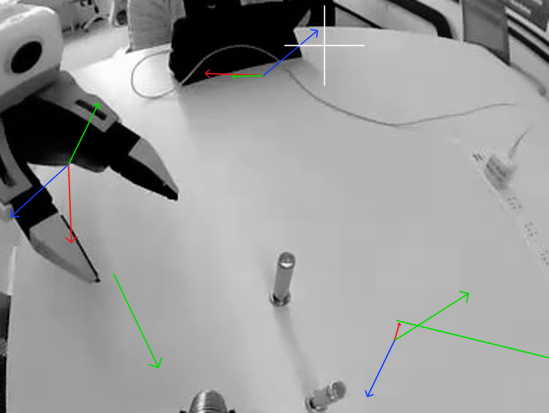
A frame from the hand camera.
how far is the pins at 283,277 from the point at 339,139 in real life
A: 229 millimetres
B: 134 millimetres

A

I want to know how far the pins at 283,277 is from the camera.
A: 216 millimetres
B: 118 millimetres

A

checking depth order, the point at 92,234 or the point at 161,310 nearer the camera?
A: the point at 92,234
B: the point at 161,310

B

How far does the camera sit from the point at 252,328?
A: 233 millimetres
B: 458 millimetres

A

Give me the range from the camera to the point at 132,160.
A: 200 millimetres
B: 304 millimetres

A

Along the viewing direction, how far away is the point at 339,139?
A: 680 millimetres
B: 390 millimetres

B

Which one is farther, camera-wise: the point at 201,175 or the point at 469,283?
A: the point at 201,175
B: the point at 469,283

A

